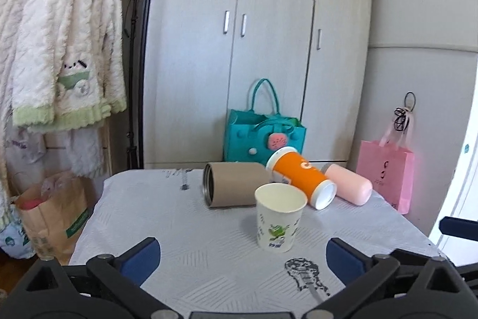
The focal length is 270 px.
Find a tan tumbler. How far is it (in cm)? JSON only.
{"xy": [233, 184], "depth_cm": 42.5}
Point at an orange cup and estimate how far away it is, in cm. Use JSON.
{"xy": [302, 178], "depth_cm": 49.2}
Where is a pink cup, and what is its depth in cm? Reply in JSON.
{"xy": [348, 184], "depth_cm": 51.6}
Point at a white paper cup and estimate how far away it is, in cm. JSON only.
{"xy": [280, 220], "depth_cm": 32.6}
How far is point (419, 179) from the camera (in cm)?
88.0
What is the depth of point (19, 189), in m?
1.02
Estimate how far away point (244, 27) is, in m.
0.94
